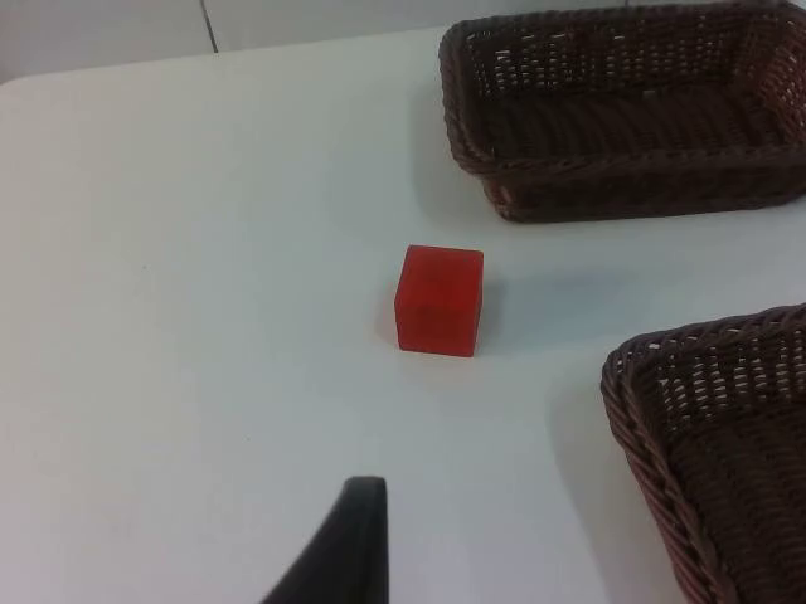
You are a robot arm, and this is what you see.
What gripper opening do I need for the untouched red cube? 2.0 inches.
